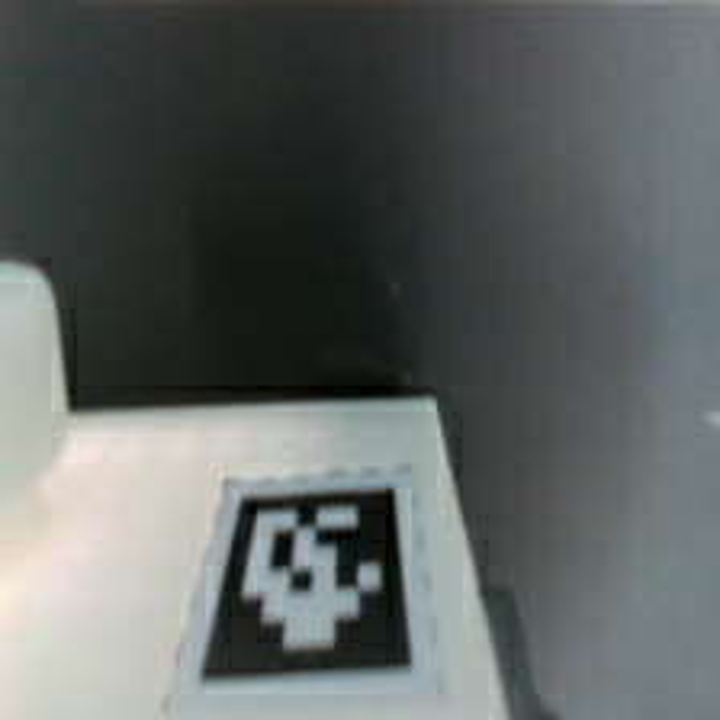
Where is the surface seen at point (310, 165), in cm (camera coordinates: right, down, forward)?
(-0.9, -1.8, 8.4)

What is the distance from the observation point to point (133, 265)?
0.085 m

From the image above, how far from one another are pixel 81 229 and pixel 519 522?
8.3 cm

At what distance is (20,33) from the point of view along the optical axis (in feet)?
0.255

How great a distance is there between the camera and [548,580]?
0.102m

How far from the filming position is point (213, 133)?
0.269 feet

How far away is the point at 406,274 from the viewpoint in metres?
0.088

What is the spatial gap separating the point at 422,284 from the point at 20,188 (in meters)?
0.066

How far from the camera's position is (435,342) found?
0.298 feet

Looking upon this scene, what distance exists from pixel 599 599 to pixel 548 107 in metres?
0.057

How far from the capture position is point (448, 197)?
0.282ft

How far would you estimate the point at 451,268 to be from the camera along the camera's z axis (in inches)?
3.48

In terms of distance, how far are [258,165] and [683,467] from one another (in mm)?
86

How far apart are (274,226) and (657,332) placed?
70 millimetres

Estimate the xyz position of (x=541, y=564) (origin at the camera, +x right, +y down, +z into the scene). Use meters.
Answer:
(0.035, 0.023, 0.101)

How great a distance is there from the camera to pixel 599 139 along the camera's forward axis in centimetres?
8.6

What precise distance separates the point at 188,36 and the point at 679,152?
82mm

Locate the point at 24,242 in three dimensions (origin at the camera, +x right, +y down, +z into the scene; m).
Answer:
(-0.056, -0.010, 0.083)

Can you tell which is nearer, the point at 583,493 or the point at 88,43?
the point at 88,43

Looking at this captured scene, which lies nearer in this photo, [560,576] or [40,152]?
[40,152]
